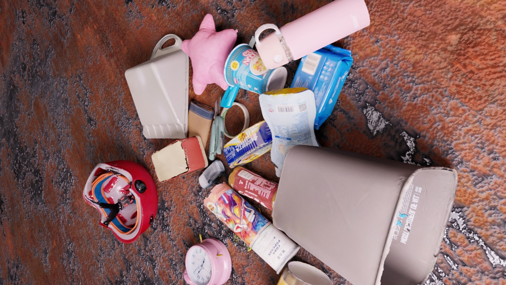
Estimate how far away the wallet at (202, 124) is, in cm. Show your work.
Edge pixels: (213, 109), (204, 148)
True size across the line of sight ≈ 10.3 cm
Size in pixels = √((213 - 204)² + (148 - 109)²) = 40 px
Focal length ≈ 360 px
Depth = focal length · true size / size in pixels = 360 · 10.3 / 40 = 92.7 cm
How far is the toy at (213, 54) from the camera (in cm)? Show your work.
Edge pixels: (211, 14), (196, 94)
True size across the line of sight ≈ 19.5 cm
Size in pixels = √((211 - 196)² + (94 - 14)²) = 81 px
Depth = focal length · true size / size in pixels = 360 · 19.5 / 81 = 86.7 cm
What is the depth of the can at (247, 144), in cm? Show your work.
Edge pixels: (225, 157), (271, 132)
True size across the line of sight ≈ 11.4 cm
Size in pixels = √((271 - 225)² + (157 - 132)²) = 52 px
Depth = focal length · true size / size in pixels = 360 · 11.4 / 52 = 78.9 cm
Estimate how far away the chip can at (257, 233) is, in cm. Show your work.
Edge pixels: (210, 192), (288, 260)
True size across the line of sight ≈ 21.9 cm
Size in pixels = √((288 - 210)² + (260 - 192)²) = 103 px
Depth = focal length · true size / size in pixels = 360 · 21.9 / 103 = 76.5 cm
